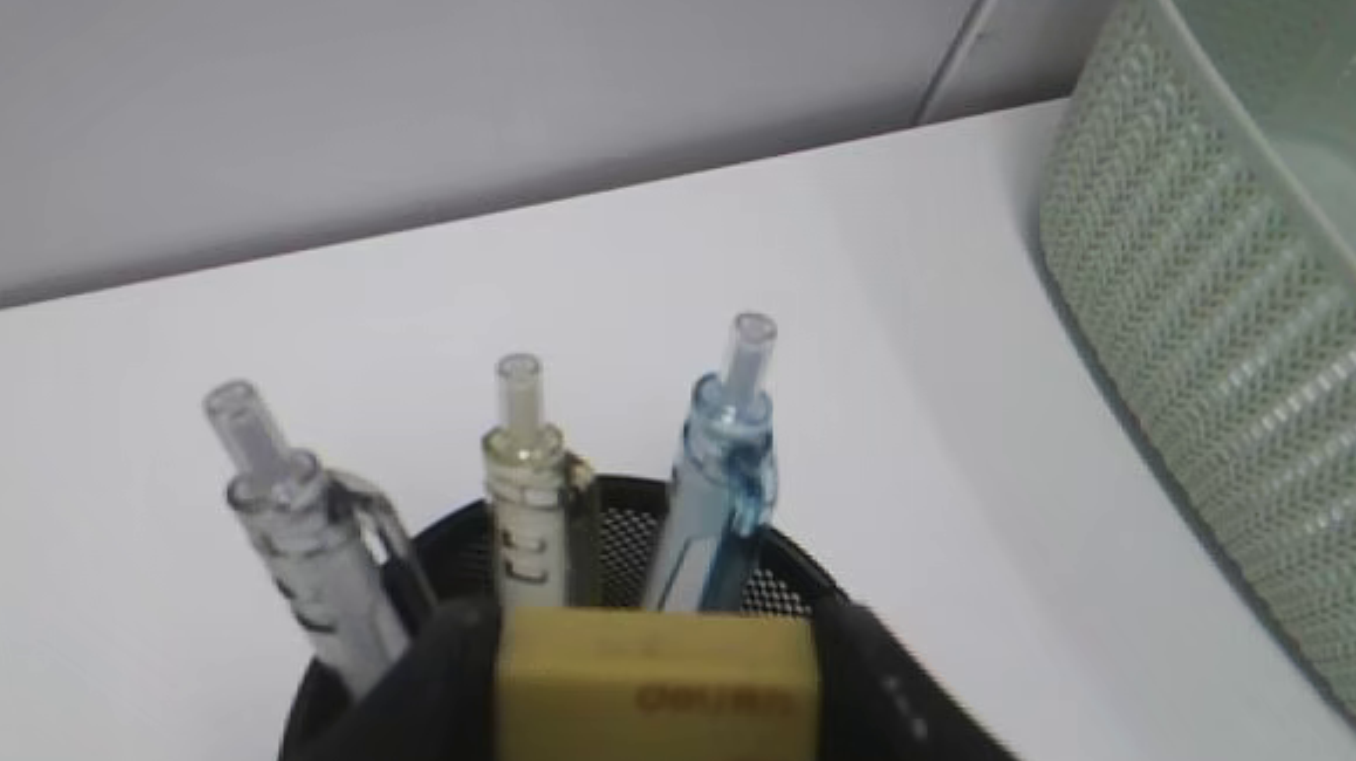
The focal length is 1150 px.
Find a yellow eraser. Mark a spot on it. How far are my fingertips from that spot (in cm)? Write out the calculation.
Where the fingertips would meet: at (654, 716), depth ≈ 12.0 cm
Yellow eraser: at (656, 736), depth ≈ 10.5 cm
Ahead = object depth − fingertip depth = 10.5 − 12.0 = -1.5 cm
Right of the fingertips ≈ 0.0 cm
Down from the fingertips ≈ -0.3 cm
Straight-line distance = √(ahead² + right² + down²) = √((-1.5)² + 0.0² + (-0.3)²) = 1.5 cm
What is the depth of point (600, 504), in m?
0.17
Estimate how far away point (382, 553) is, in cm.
14.6
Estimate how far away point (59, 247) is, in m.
0.27
